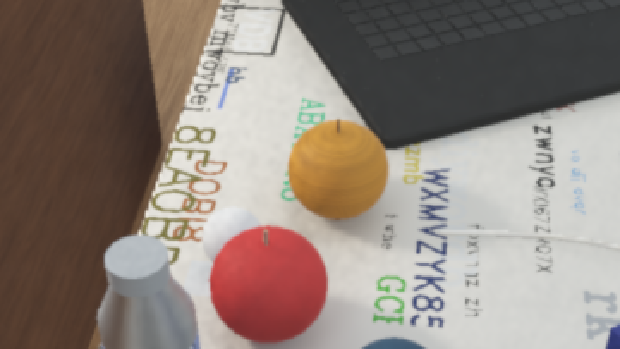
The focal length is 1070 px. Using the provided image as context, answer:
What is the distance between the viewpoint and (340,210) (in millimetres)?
692

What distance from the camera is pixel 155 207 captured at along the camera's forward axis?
734 mm

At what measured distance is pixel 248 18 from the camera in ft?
3.023

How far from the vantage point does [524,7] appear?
90.3 cm

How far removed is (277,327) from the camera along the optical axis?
1.978 feet

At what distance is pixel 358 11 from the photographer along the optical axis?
90.4 centimetres
